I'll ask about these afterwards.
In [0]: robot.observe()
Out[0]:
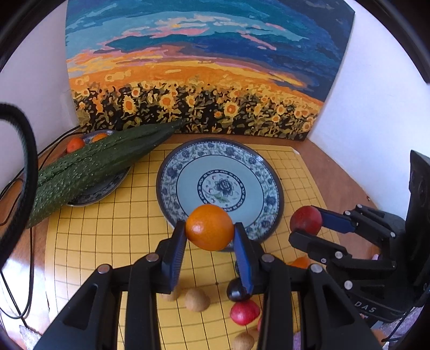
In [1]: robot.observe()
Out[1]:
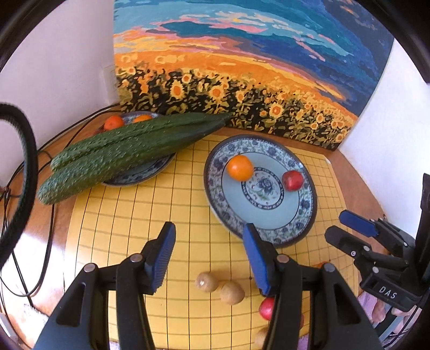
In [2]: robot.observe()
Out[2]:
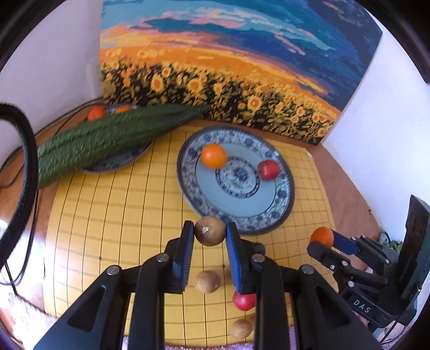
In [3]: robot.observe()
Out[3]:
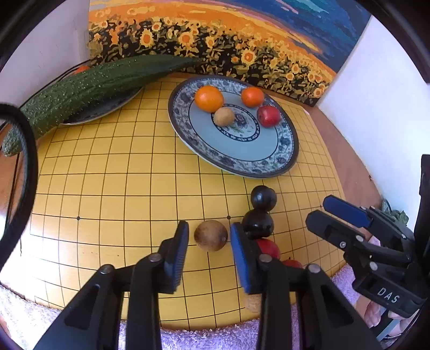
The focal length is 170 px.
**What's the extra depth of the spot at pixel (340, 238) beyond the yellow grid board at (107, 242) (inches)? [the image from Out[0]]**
2.2 in

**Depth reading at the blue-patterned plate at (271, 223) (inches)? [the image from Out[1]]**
7.8 in

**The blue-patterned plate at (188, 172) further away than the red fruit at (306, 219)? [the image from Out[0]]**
yes

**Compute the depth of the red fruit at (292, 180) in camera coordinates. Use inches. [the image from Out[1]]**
8.2 in

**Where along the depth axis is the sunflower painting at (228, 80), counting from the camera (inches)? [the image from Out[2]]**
9.0 in

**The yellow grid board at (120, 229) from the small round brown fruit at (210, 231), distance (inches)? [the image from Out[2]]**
4.6 in

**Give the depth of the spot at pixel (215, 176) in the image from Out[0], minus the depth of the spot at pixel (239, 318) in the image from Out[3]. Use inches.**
4.9 in

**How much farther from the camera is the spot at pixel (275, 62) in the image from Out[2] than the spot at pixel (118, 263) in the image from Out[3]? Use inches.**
3.4 in

